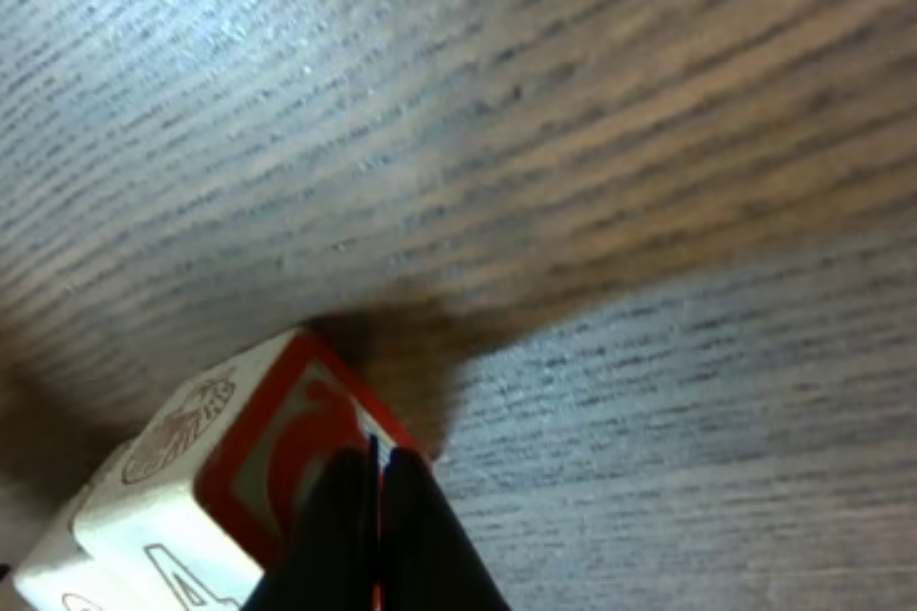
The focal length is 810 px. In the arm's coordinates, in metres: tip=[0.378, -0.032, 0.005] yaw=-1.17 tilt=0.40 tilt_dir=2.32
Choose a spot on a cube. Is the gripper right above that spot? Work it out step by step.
Cube: pixel (190, 510)
Going straight down, the gripper lands at: (422, 390)
Error right in the picture ≈ -0.017 m
Error up in the picture ≈ 0.004 m
Picture right, in the arm's axes = (cos(yaw), sin(yaw)) = (cos(-1.17), sin(-1.17)) = (0.390, -0.921)
Picture up, in the arm's axes = (-sin(yaw), cos(yaw)) = (0.921, 0.390)
Move = error right * picture right + error up * picture up = -0.017 * (0.390, -0.921) + 0.004 * (0.921, 0.390) = (-0.003, 0.017) m
Goal = tip + move = (0.378, -0.032) + (-0.003, 0.017) = (0.375, -0.015) m
Length of the move = sqrt((-0.003)^2 + 0.017^2) = 0.017 m
Lined up (within 0.02 m)? 0.017 < 0.02, so yes
